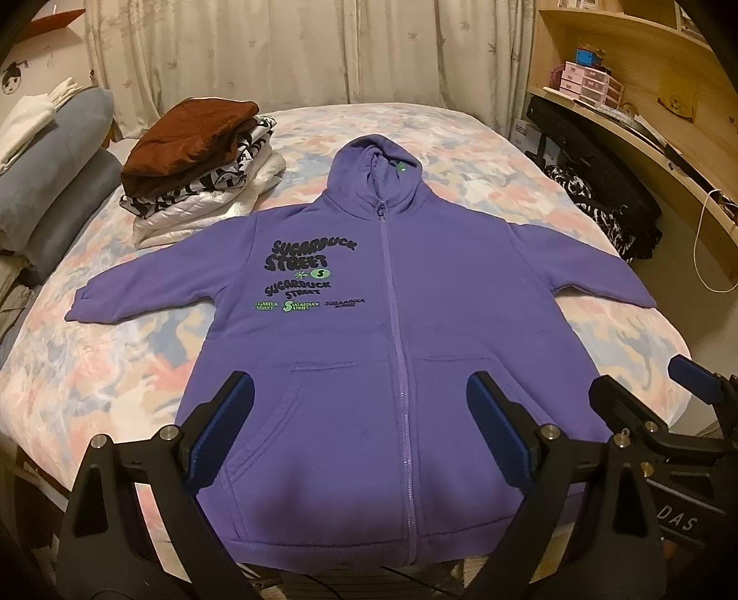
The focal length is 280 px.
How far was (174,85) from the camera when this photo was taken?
42.09 inches

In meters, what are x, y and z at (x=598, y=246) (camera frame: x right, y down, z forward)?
(0.527, -0.108, 0.474)

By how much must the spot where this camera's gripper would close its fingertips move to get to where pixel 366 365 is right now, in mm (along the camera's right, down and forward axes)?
(4, 40, 166)

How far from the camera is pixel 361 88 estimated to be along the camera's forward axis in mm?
1232

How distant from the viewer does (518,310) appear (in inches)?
13.60

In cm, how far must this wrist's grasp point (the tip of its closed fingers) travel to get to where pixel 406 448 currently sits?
14.9

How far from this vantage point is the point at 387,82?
3.968 ft

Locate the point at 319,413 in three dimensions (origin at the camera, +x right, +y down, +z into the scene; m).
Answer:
(-0.042, 0.115, 0.257)

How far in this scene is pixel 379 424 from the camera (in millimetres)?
249

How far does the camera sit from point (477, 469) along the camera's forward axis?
20.6cm

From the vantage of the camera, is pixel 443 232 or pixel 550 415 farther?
pixel 443 232

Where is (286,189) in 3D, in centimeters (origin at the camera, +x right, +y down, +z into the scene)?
(-16.6, -22.6, 57.4)

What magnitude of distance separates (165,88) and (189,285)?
1705 millimetres

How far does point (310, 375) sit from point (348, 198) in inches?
13.82

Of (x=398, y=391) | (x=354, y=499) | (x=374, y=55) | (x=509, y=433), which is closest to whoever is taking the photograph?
(x=509, y=433)

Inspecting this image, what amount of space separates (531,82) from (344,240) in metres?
1.523

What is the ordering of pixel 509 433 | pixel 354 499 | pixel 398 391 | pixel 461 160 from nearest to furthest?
pixel 509 433
pixel 354 499
pixel 398 391
pixel 461 160

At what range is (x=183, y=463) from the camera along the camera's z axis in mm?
60

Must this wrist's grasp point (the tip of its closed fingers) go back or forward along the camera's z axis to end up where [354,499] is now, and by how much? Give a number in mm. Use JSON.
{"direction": "forward", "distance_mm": 65}

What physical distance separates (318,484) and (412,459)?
0.280ft

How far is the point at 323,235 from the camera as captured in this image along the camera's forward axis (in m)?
0.439

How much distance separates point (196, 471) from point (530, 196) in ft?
2.542

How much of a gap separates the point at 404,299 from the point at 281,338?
0.161 metres

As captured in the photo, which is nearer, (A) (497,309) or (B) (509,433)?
(B) (509,433)

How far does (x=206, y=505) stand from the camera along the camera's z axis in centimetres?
17.5

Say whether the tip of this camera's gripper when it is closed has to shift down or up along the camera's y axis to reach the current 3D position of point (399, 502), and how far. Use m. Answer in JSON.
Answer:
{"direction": "down", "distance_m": 0.139}

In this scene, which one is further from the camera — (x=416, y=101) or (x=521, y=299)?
(x=416, y=101)
